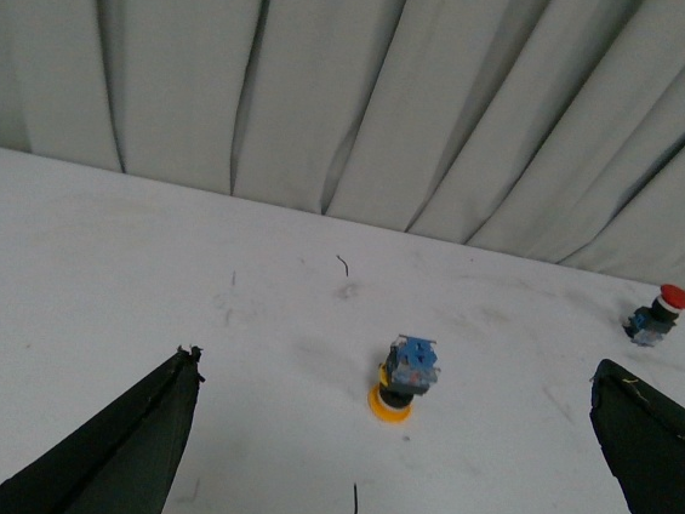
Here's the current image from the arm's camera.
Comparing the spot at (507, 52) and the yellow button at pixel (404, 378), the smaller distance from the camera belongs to the yellow button at pixel (404, 378).
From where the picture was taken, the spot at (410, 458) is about 38 centimetres away.
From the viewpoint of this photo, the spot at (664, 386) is 53 centimetres away.
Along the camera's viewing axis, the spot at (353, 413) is 40 centimetres out.
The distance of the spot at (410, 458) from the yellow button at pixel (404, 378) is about 7 centimetres.
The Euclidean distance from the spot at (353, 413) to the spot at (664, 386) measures 37 centimetres.
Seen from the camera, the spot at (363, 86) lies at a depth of 47 centimetres.
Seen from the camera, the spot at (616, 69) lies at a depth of 45 centimetres.
